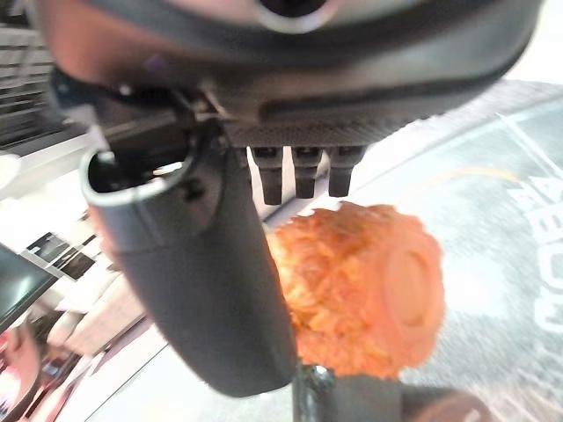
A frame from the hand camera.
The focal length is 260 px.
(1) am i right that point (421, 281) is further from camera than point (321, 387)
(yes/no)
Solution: No
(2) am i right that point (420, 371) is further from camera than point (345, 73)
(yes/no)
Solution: Yes
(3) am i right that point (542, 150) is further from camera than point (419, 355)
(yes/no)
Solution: Yes
